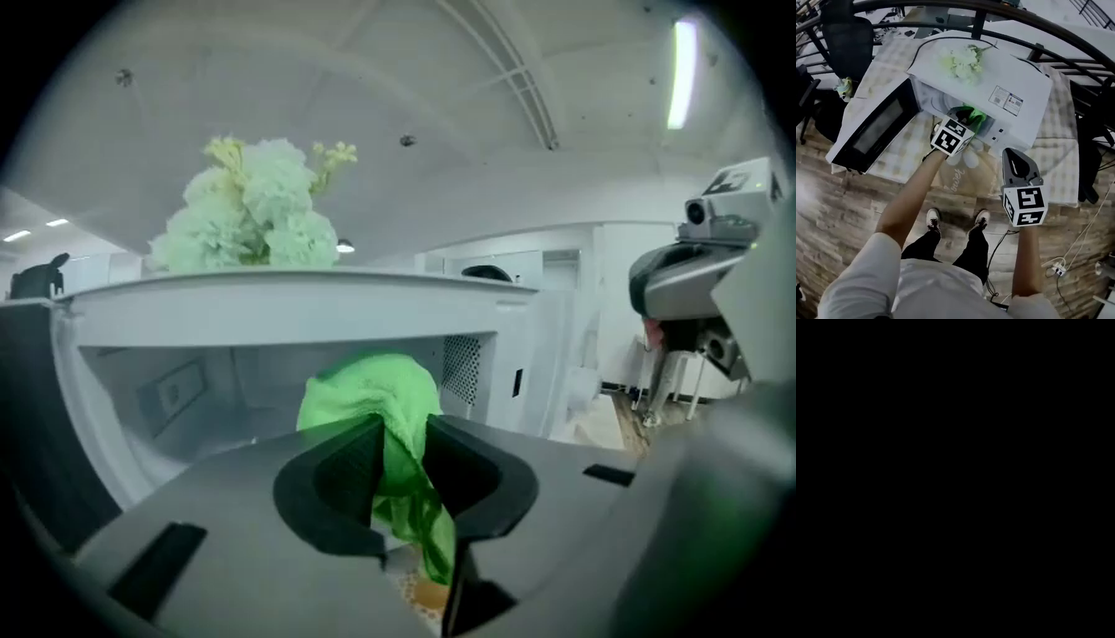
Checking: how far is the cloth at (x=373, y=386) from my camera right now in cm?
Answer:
About 9.7 cm.
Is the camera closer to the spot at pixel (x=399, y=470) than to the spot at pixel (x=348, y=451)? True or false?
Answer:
False.
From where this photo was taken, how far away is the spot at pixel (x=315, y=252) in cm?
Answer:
About 11.1 cm.
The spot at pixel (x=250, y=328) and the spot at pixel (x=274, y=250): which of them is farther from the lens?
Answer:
The spot at pixel (x=274, y=250).
